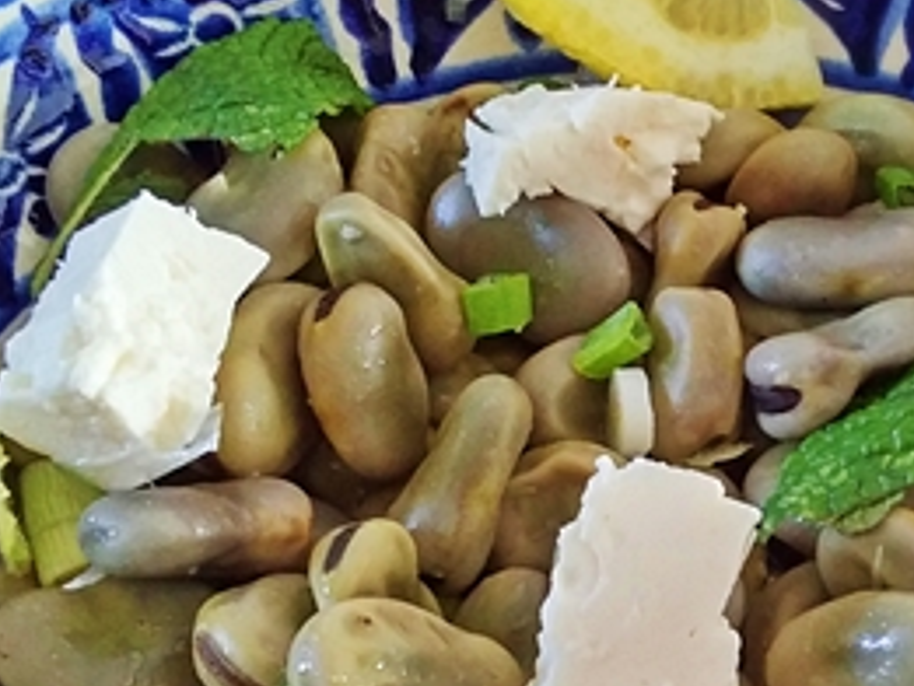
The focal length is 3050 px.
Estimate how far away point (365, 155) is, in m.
0.338
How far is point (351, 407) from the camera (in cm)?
31.9
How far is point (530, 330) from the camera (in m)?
0.336
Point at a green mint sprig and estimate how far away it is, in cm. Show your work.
Pixel: (222, 106)
Endpoints: (29, 281), (330, 47)
Size in the image = √((330 - 29)² + (281 - 47)²) = 381 px
Real size ≈ 4.2 cm
Depth = focal length · real size / size in the image = 3050 · 4.2 / 381 = 33.6 cm
